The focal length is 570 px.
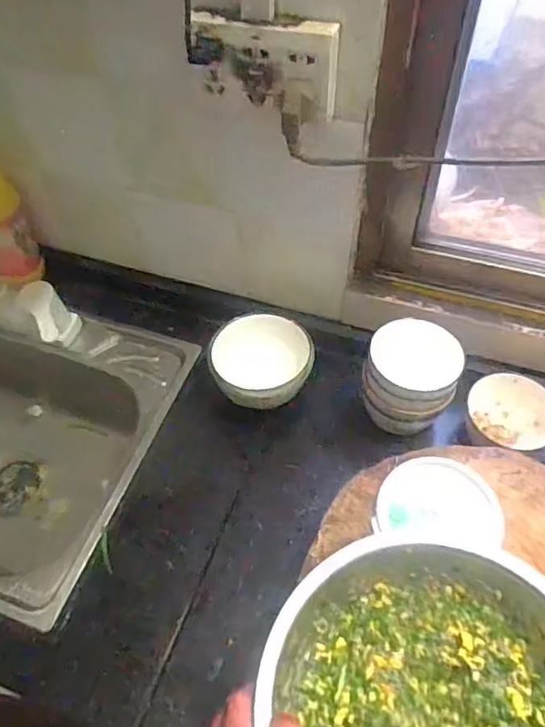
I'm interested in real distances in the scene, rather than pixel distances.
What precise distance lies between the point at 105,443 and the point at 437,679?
0.732 meters

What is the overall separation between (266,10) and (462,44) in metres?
0.186

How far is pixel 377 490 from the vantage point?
1.995 feet

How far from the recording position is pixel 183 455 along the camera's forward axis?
0.722 metres

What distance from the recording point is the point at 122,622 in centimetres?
61.0

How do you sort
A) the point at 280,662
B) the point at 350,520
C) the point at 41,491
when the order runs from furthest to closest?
the point at 41,491 > the point at 350,520 > the point at 280,662

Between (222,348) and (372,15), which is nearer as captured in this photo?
(372,15)

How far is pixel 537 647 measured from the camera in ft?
1.578

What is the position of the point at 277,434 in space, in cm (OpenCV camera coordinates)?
(0.6, 8.9, 71.6)

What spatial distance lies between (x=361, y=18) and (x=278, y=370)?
15.59 inches

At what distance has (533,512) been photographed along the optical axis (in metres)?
0.593

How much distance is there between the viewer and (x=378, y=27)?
51.4 cm

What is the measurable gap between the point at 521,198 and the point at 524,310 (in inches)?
11.42

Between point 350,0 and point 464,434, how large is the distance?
1.679 feet

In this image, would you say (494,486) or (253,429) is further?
(253,429)

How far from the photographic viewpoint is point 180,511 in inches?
26.53

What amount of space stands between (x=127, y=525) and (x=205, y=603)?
133 mm

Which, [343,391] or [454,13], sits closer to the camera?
[454,13]

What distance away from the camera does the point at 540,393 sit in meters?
0.695

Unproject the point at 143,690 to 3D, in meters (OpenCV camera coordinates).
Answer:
(-0.130, 0.330, 0.572)

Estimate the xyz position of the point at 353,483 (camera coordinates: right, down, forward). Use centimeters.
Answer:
(8.8, 13.1, 62.1)

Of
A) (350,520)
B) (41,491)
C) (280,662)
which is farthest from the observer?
(41,491)

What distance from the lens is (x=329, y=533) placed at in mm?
585
